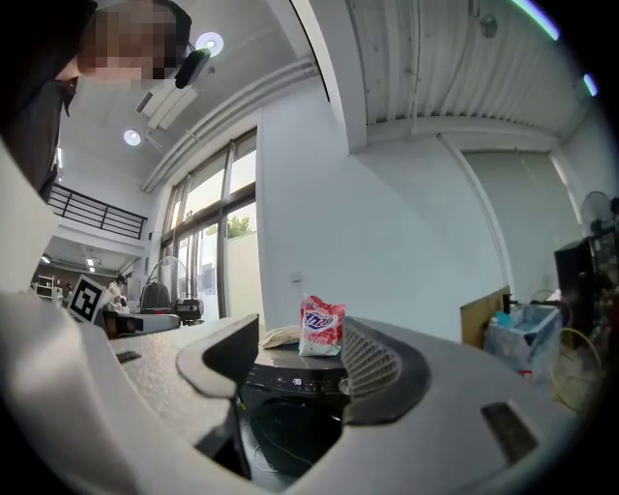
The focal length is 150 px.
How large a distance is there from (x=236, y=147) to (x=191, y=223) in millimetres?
1984

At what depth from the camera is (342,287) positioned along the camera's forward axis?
3.863ft

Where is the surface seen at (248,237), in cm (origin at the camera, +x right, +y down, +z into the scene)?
(-79.7, -12.6, 207.4)

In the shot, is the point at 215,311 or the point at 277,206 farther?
the point at 215,311

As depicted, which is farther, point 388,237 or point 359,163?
point 359,163

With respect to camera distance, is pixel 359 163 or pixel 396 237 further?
pixel 359 163

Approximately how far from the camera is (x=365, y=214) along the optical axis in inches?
48.56

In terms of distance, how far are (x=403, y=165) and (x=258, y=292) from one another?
222.1cm

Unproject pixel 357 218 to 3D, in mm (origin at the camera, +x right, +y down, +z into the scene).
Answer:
(497, -251, 1250)

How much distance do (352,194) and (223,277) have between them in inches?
82.62

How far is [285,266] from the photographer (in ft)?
4.553

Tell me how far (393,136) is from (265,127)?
1.986m

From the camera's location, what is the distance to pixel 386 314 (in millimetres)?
1014

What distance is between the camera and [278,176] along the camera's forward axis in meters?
1.658

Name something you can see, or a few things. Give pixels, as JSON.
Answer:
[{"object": "dial", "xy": [344, 385]}]

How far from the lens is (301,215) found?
4.733ft

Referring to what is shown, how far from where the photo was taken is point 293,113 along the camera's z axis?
1883 millimetres

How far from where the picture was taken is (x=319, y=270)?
1274 millimetres
